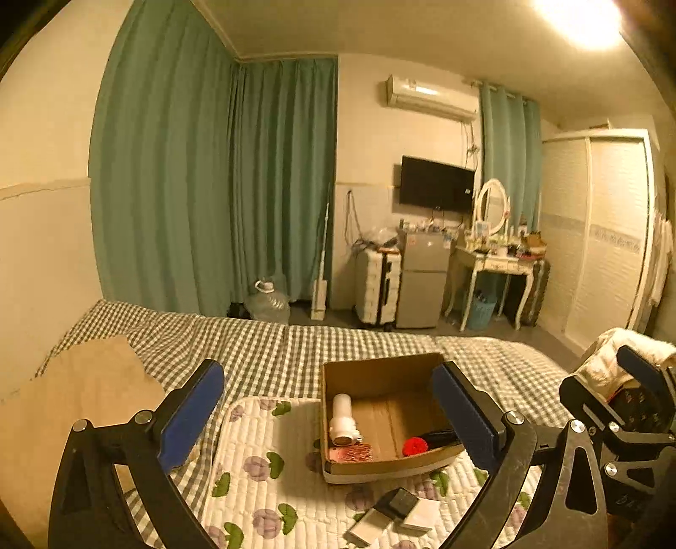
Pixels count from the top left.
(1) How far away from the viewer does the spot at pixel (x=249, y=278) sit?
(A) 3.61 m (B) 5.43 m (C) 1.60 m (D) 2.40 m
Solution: (D)
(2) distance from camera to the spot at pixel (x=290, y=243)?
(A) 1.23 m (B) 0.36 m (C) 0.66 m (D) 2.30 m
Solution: (D)
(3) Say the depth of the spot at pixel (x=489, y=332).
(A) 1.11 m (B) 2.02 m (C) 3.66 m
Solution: (B)
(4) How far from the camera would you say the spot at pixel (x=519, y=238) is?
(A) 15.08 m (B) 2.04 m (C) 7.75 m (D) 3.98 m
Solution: (B)
